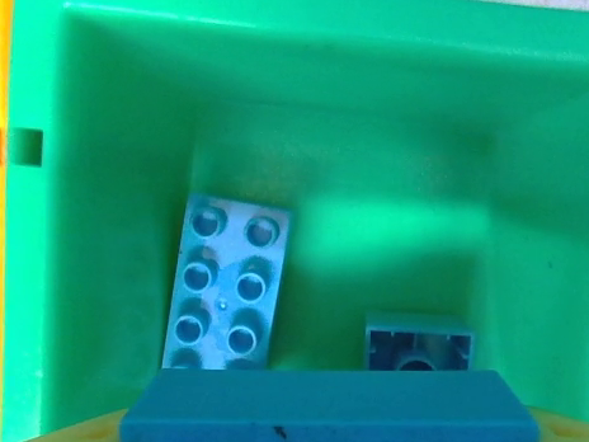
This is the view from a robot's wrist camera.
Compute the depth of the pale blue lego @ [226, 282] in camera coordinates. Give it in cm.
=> 14.9 centimetres
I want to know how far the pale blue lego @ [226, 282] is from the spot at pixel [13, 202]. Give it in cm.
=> 6.6 centimetres
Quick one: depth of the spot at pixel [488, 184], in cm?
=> 15.6 centimetres
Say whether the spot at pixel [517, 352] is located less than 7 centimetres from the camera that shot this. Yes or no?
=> no
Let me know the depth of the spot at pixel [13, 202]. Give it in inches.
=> 3.8 inches
